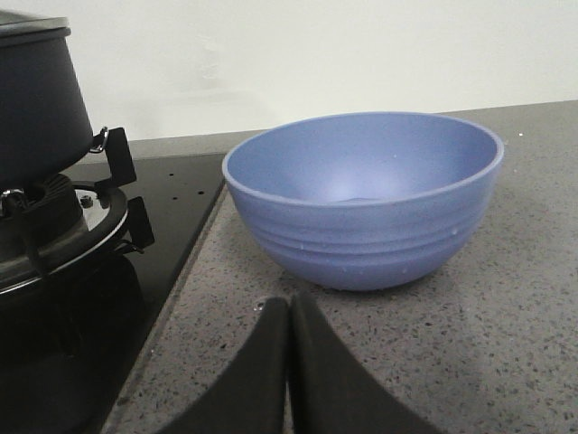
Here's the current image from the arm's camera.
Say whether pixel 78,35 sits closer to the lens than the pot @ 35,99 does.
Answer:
No.
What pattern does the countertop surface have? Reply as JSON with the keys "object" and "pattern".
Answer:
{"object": "countertop", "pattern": "speckled"}
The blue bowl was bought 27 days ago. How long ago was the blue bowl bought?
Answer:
27 days ago
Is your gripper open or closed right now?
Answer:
My gripper looks closed, with its dark fingers together at the bottom of the view.
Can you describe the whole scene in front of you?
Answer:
A blue bowl sits on a speckled countertop, with a plain pale wall behind it. To the left is a black stove with a dark pot on its burner. The dark tip of my gripper shows at the bottom of the view.
